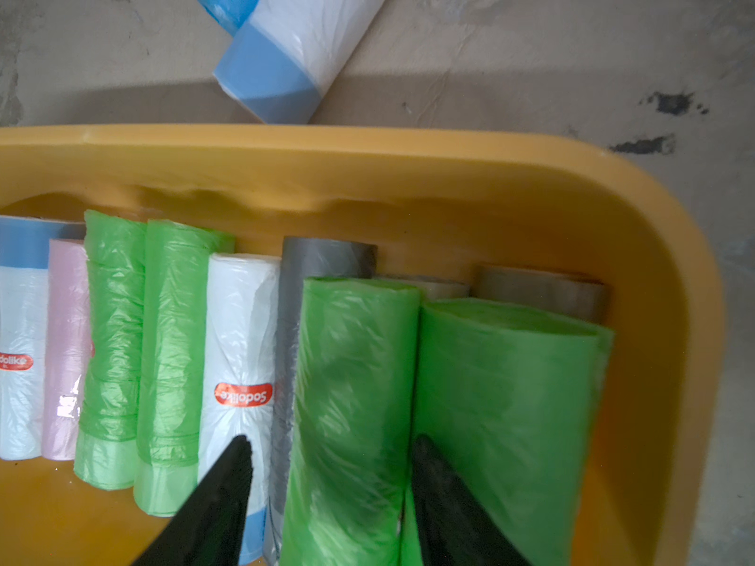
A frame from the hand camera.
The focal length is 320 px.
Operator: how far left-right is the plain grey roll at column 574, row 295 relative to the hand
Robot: Right: 8.3 cm.
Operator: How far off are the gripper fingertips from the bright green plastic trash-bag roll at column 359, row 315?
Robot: 4.2 cm.
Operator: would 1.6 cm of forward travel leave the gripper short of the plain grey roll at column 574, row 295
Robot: Yep.
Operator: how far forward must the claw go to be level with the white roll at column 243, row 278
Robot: 7.1 cm.
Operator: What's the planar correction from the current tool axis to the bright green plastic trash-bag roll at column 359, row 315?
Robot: Right: 0.8 cm / up: 3.6 cm.
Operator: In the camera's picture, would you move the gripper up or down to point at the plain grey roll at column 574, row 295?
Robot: Up.
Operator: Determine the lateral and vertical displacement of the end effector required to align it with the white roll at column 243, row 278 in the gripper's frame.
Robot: Left: 4.2 cm / up: 2.3 cm.
